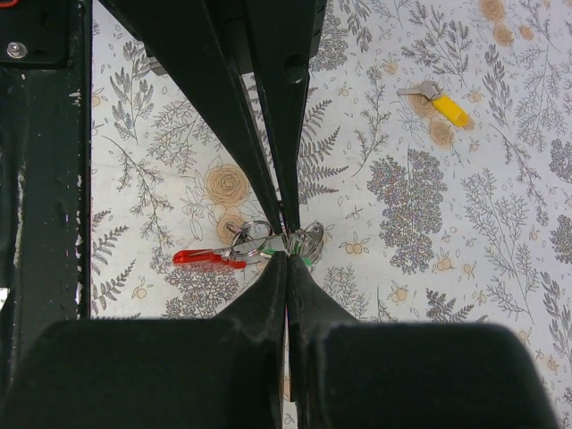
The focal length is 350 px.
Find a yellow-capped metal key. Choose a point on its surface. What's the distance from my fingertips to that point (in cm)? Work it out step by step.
Where the fingertips would meet: at (287, 262), depth ≈ 14.9 cm
Yellow-capped metal key: at (430, 89), depth ≈ 38.3 cm
Forward = object depth − fingertip depth = 38.3 − 14.9 = 23.4 cm
Right of the fingertips ≈ 15.6 cm
Down from the fingertips ≈ -16.0 cm
Total distance = √(forward² + right² + down²) = √(23.4² + 15.6² + (-16.0)²) = 32.4 cm
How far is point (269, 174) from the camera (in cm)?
14.4
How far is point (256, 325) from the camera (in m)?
0.075
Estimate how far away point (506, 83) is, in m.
0.414
